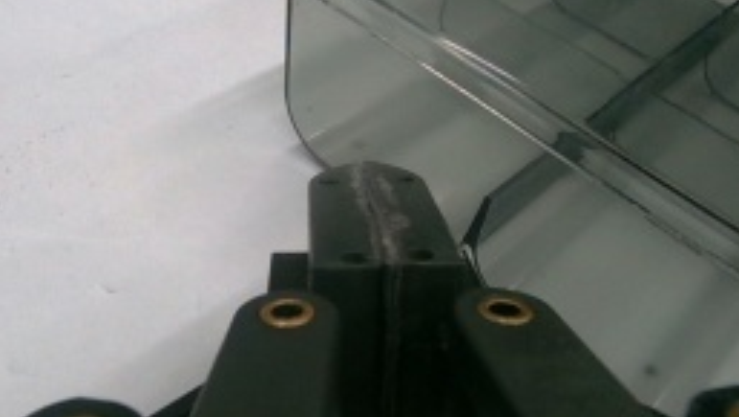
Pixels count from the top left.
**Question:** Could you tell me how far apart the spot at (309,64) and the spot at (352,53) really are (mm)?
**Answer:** Approximately 15 mm.

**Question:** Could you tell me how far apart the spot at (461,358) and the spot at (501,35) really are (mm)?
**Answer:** Approximately 159 mm.

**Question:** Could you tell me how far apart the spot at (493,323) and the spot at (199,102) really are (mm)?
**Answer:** Approximately 124 mm.

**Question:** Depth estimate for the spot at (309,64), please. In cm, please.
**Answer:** 15 cm, roughly.

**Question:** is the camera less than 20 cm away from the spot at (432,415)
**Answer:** Yes.

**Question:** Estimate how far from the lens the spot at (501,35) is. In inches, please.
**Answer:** It's about 8 in away.

